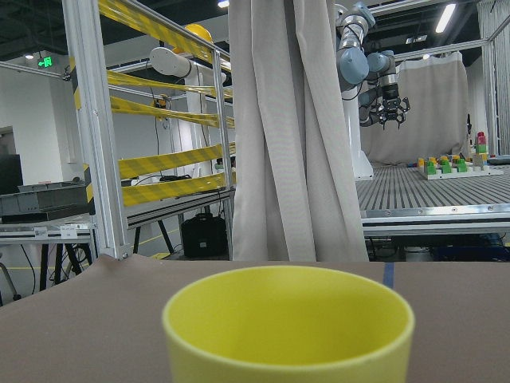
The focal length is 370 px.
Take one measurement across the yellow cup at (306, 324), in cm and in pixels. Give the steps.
Physical span ≈ 7.8 cm
Edge pixels: (163, 324), (413, 324)
Apparent span = 413 - 163 = 250 px
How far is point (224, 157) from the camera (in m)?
2.394
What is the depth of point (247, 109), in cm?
102.9
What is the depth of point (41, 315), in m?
0.376
